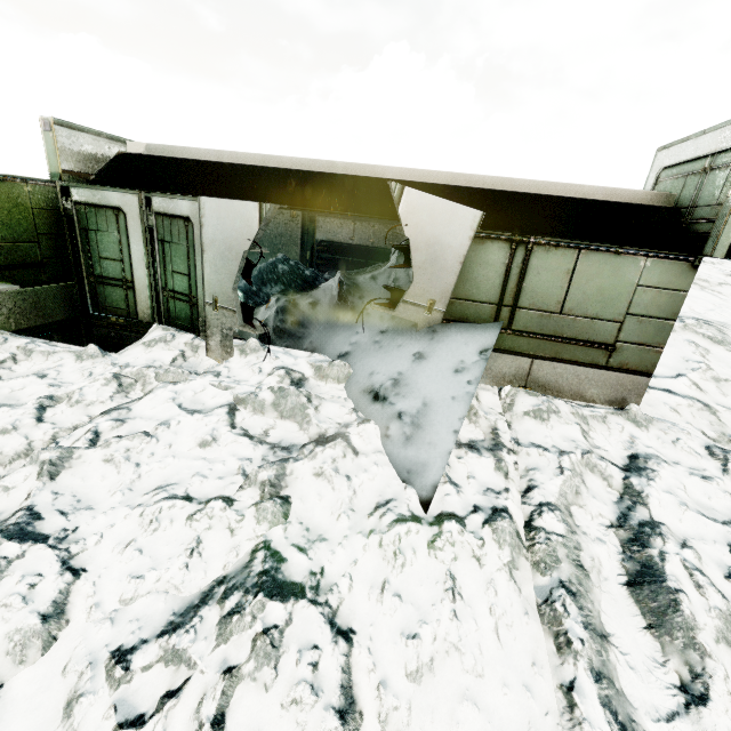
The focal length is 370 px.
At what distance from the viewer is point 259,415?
16.8 feet

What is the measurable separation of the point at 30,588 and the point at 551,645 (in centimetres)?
417

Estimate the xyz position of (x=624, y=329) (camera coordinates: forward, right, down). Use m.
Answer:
(5.63, 3.98, -0.55)

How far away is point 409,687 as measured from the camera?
2615 millimetres

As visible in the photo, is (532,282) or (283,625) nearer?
(283,625)

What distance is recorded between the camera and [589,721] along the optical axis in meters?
2.53

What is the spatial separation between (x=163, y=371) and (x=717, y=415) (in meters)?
8.83

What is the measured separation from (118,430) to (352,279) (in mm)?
4902

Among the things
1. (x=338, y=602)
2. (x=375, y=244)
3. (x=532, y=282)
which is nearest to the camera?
(x=338, y=602)

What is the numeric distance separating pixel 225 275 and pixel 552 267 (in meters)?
4.99

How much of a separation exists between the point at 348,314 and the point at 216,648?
5640 mm

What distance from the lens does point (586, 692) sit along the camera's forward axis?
2.66 meters

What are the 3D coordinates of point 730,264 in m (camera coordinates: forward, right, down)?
(16.22, 16.19, -4.49)

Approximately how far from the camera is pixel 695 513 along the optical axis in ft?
13.4

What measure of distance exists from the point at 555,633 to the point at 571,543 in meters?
0.90

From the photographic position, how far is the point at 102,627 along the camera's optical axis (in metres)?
2.76

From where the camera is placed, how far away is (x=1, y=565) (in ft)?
9.57

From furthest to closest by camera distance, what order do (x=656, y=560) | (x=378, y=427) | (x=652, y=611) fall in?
(x=378, y=427)
(x=656, y=560)
(x=652, y=611)

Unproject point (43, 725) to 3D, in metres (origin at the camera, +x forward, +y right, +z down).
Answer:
(2.31, -2.03, 2.28)

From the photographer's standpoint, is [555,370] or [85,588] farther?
[555,370]

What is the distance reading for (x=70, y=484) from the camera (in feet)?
12.5

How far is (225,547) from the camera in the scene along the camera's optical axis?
3344mm

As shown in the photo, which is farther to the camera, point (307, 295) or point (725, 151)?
point (307, 295)
